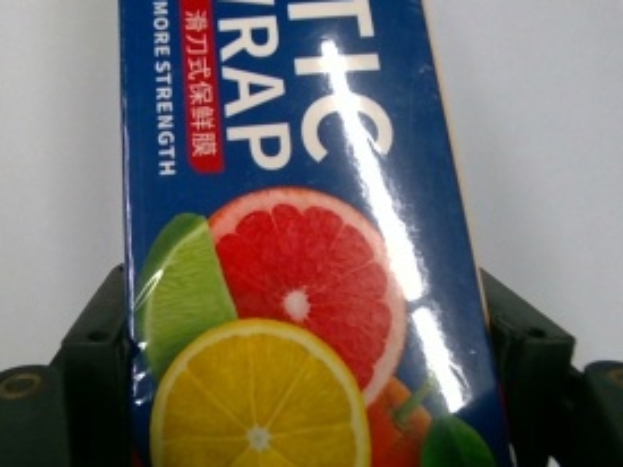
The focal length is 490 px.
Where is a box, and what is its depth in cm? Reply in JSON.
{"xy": [318, 406], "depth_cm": 7.2}
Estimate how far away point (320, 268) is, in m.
0.077
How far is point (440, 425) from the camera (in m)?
0.072
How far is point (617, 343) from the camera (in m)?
0.182
